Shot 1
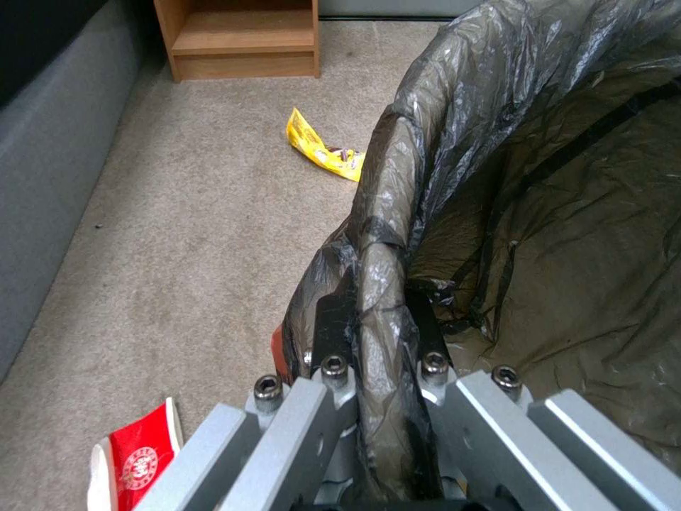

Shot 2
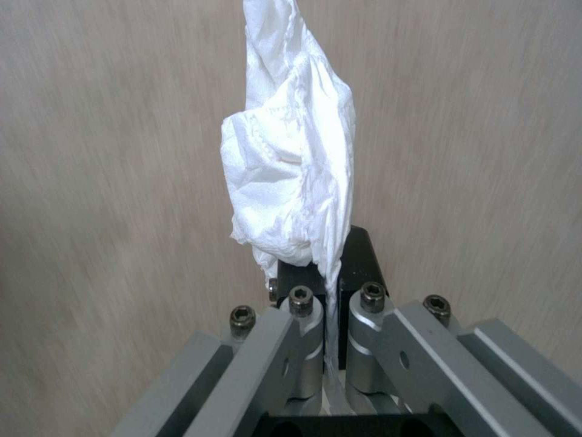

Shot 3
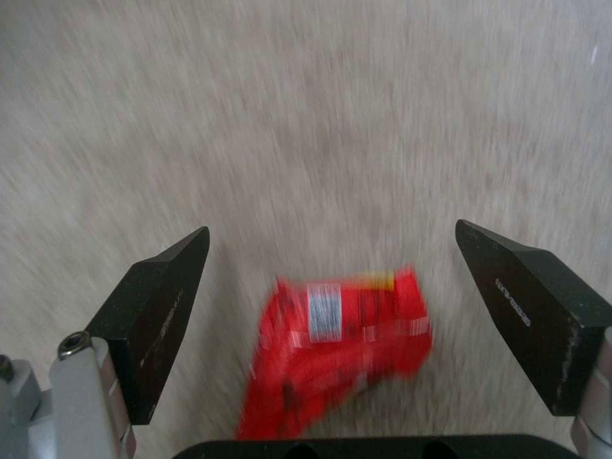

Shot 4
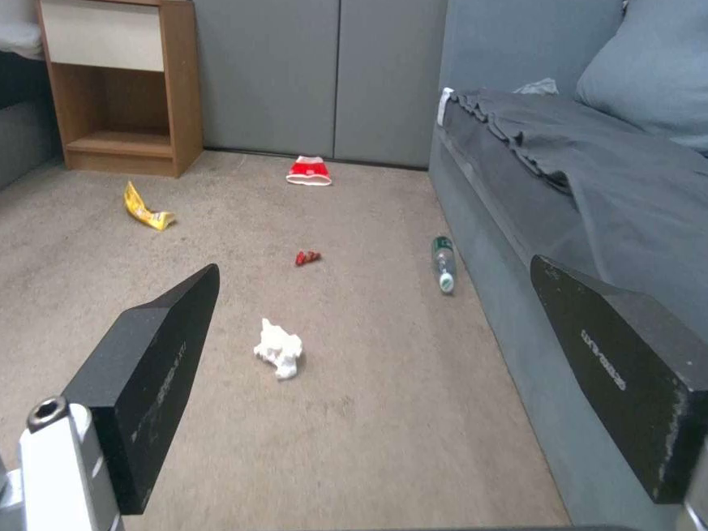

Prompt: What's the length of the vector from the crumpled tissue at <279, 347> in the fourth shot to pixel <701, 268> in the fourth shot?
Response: 55.9cm.

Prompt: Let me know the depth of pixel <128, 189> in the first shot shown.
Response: 64.5cm.

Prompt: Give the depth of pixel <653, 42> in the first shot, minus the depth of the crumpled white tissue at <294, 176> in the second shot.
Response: 2.4cm.

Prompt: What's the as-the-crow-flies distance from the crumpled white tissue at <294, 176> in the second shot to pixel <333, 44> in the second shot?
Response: 21.2cm.

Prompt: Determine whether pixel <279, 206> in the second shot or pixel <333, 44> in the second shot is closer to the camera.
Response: Pixel <279, 206> in the second shot.

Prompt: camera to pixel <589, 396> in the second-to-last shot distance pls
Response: 7.6cm.

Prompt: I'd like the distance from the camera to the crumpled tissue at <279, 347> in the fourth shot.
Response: 68.0cm.

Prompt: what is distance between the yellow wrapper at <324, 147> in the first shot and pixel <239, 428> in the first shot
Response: 62.7cm.

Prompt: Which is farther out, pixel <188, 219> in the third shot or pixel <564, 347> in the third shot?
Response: Pixel <188, 219> in the third shot.

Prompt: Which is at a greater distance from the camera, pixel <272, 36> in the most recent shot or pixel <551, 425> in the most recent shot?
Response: Pixel <272, 36> in the most recent shot.

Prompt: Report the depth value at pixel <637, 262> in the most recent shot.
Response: 42.1cm.

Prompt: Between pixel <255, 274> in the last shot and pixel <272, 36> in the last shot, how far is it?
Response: 83.3cm.

